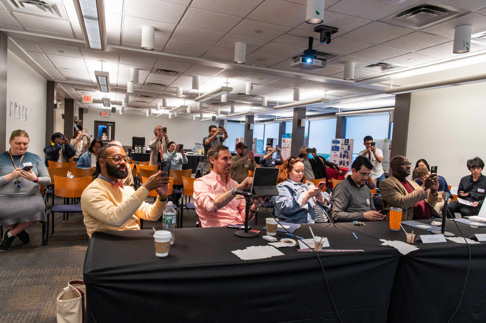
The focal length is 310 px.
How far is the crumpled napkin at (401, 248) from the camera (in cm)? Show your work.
Edges: (380, 239), (415, 250)
Actual span ~ 21.8 cm
Span in the image = sqrt((415 - 380)**2 + (250 - 239)**2) = 37 px
Depth = focal length * actual span / span in the image = 310 * 21.8 / 37 = 182.6 cm
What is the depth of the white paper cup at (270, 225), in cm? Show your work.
Edges: (271, 217), (272, 236)
Actual span ~ 11.6 cm
Span in the image = sqrt((272 - 271)**2 + (236 - 217)**2) = 19 px
Depth = focal length * actual span / span in the image = 310 * 11.6 / 19 = 189.3 cm
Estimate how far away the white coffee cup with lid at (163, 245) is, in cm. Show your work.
Edges: (162, 230), (162, 257)
Actual span ~ 12.4 cm
Span in the image = 257 - 230 = 27 px
Depth = focal length * actual span / span in the image = 310 * 12.4 / 27 = 142.4 cm
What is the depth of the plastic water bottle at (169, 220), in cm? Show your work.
Edges: (172, 207), (170, 244)
Actual span ~ 20.3 cm
Span in the image = sqrt((172 - 170)**2 + (244 - 207)**2) = 37 px
Depth = focal length * actual span / span in the image = 310 * 20.3 / 37 = 170.1 cm
